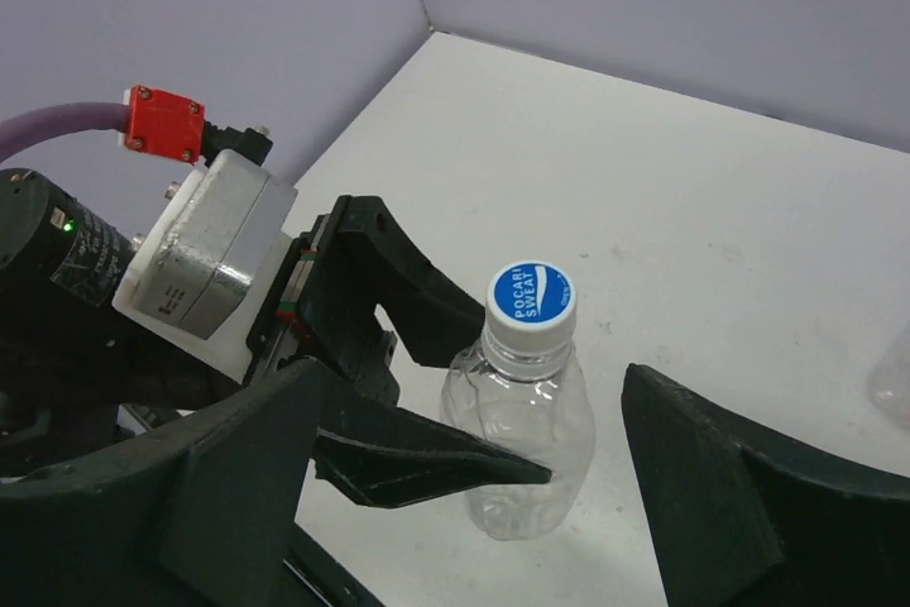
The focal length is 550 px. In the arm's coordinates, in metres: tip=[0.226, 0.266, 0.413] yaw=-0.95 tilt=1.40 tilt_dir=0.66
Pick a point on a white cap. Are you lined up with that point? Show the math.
White cap: pixel (531, 297)
Where the gripper would land if it went straight down: (526, 453)
Error right in the image ≈ 0.016 m
Error up in the image ≈ 0.031 m
Image right, in the arm's axes = (cos(yaw), sin(yaw)) = (cos(-0.95), sin(-0.95)) = (0.582, -0.813)
Image up, in the arm's axes = (-sin(yaw), cos(yaw)) = (0.813, 0.582)
Move = error right · image right + error up · image up = 0.016 · (0.582, -0.813) + 0.031 · (0.813, 0.582) = (0.035, 0.005) m
New position = tip + move = (0.226, 0.266) + (0.035, 0.005) = (0.261, 0.271) m
Distance to move = √(0.035² + 0.005²) = 0.035 m
Lined up (within 0.02 m)? 0.035 ≥ 0.02, so no
